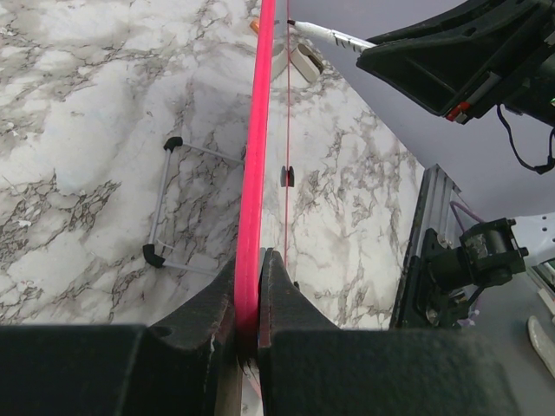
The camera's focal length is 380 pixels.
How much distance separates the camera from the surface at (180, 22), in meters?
Roughly 0.535 m.
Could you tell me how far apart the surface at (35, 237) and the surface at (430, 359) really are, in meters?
Straight line: 0.341 m.
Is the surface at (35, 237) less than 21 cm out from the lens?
no
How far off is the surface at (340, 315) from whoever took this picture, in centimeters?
Looks like 47.3 cm.
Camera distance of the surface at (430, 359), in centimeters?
3.2 cm.
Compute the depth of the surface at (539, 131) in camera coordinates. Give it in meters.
About 0.736 m from the camera.
